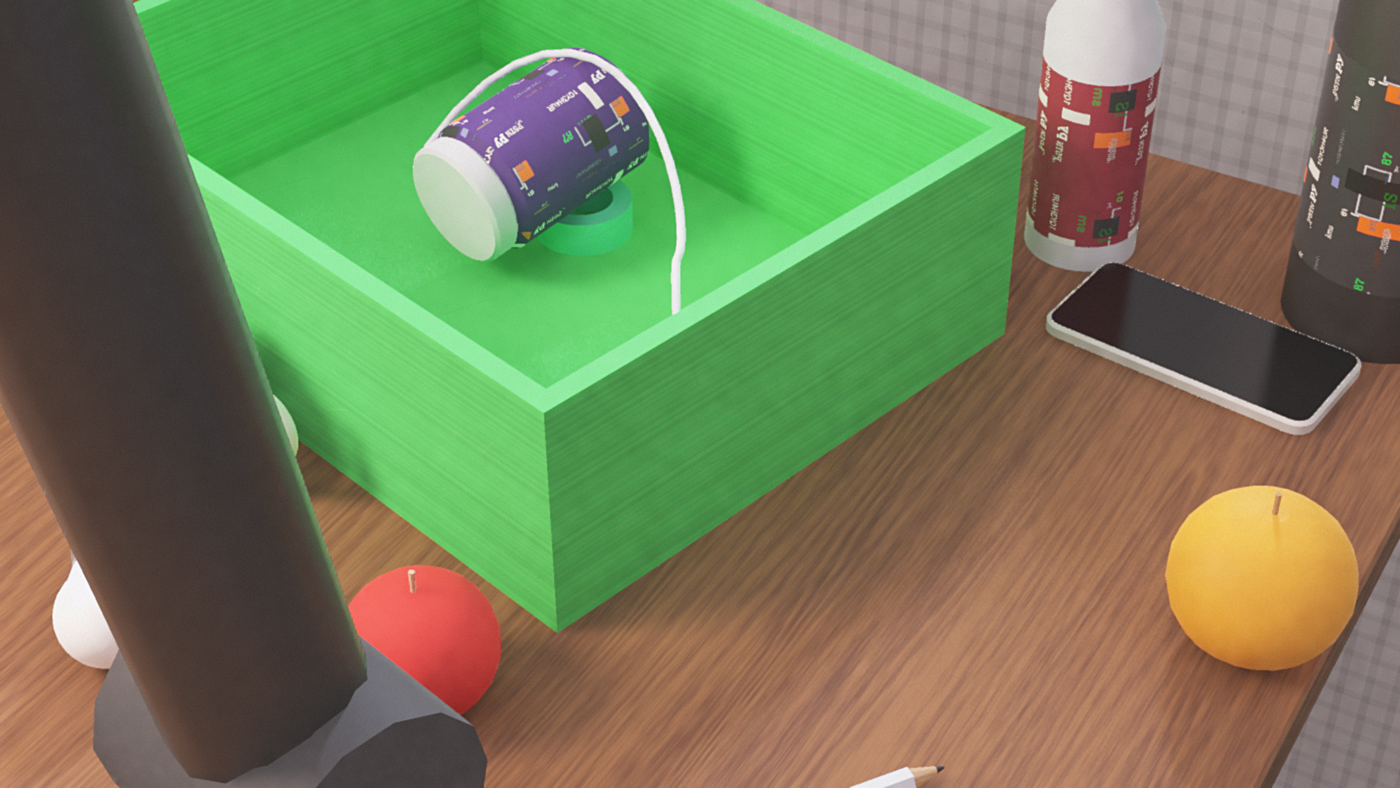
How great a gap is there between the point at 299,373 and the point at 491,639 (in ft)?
0.640

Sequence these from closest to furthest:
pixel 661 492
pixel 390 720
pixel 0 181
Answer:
pixel 0 181 → pixel 390 720 → pixel 661 492

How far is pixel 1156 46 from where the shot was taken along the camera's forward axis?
106.5 centimetres

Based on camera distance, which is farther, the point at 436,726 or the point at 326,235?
the point at 326,235

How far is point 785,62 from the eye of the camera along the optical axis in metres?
1.106

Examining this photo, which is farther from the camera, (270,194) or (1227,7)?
(1227,7)

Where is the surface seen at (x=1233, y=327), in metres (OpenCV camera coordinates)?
(0.264, -0.033, 1.084)

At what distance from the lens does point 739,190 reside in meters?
1.180

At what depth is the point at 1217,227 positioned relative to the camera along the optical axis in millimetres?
1168

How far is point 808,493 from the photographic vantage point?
99.9 centimetres

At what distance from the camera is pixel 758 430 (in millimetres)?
971

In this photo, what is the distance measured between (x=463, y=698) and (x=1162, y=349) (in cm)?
40.6

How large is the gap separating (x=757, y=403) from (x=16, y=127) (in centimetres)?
50.2

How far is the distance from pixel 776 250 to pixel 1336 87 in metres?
0.295

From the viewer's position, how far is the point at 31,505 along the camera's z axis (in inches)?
39.19

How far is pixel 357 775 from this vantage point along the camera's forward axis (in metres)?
0.669

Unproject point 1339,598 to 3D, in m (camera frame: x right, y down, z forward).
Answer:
(0.255, 0.082, 0.872)
